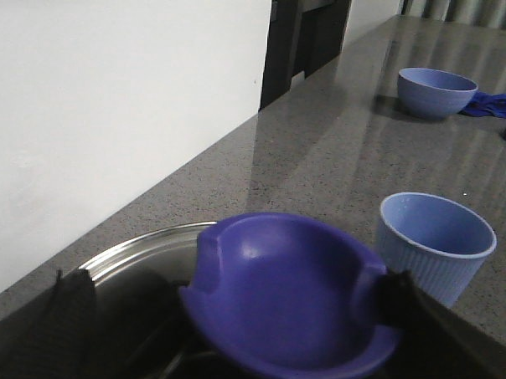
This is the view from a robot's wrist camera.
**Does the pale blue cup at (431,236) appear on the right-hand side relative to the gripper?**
Yes

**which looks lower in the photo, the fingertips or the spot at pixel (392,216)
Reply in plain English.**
In the photo, the fingertips appear lower than the spot at pixel (392,216).

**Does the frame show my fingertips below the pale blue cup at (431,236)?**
Yes.

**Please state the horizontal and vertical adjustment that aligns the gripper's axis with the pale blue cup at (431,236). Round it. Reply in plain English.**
The alignment correction needed for the pale blue cup at (431,236) in the gripper's frame is 0.17 m to the right and 0.10 m down.

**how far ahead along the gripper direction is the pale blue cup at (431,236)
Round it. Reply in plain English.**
Ignoring sideways offset, the pale blue cup at (431,236) is ahead of the fingertips along the gripper's pointing direction by 0.22 m.

